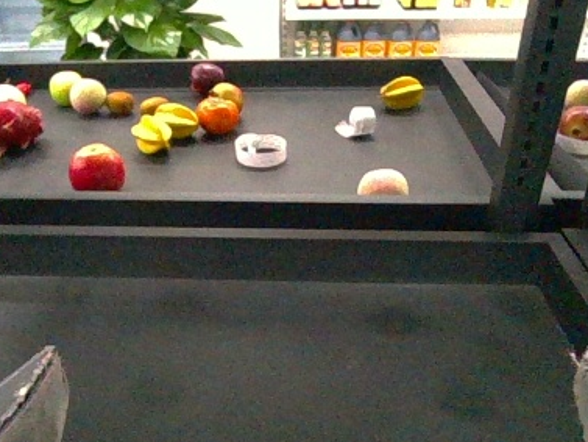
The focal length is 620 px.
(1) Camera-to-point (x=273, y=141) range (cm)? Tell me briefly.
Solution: The camera is separated from point (x=273, y=141) by 117.6 cm.
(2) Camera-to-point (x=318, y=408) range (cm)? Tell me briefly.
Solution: The camera is separated from point (x=318, y=408) by 65.2 cm.
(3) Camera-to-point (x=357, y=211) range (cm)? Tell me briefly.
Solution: The camera is separated from point (x=357, y=211) by 89.2 cm.
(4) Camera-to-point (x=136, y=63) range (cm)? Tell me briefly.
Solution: The camera is separated from point (x=136, y=63) by 151.3 cm.
